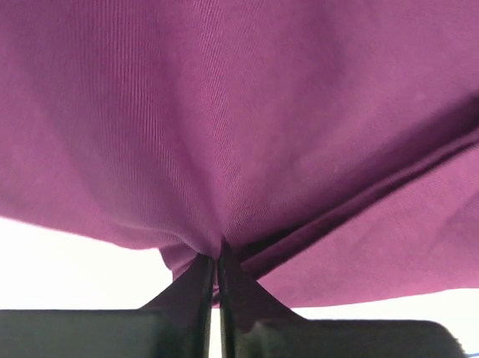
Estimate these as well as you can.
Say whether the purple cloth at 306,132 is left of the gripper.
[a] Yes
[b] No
b
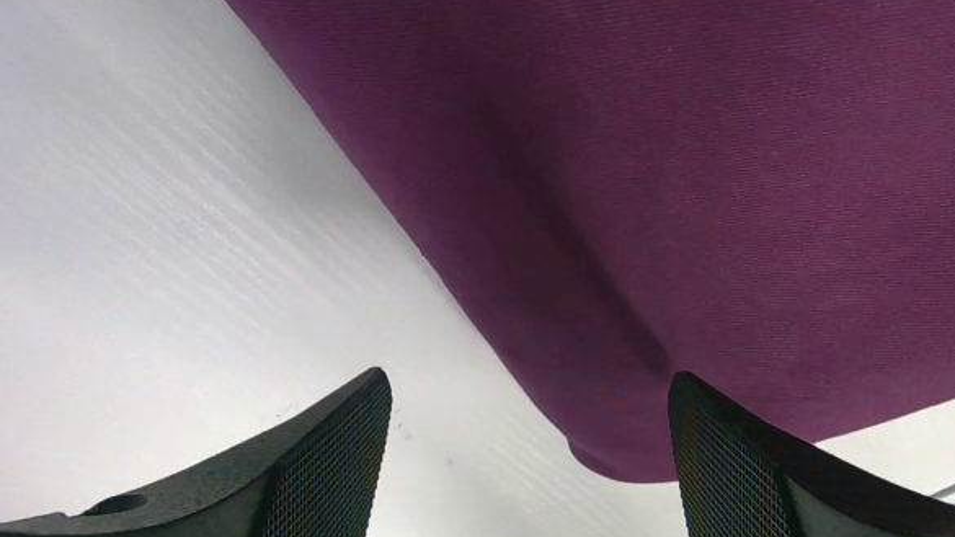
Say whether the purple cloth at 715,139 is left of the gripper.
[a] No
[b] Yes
a
